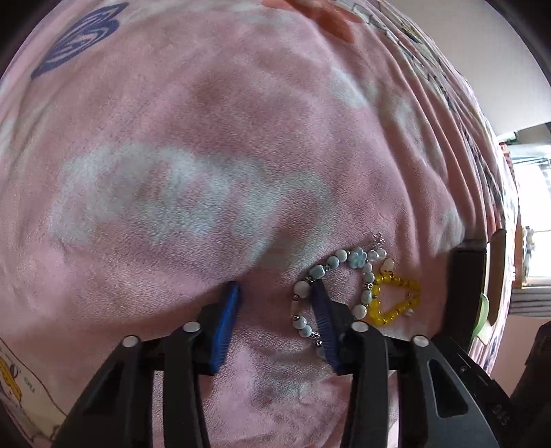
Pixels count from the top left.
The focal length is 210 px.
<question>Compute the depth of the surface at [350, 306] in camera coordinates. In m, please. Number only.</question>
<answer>0.127</answer>
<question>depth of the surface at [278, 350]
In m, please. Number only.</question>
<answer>0.110</answer>
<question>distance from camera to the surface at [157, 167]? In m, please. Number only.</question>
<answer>0.086</answer>
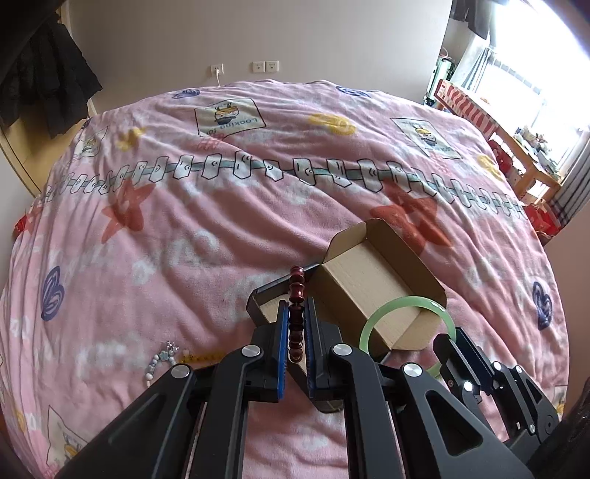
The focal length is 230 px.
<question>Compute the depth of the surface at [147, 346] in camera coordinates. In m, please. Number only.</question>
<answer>0.244</answer>
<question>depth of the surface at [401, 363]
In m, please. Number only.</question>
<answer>0.247</answer>
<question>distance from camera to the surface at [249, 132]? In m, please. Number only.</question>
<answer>0.455</answer>
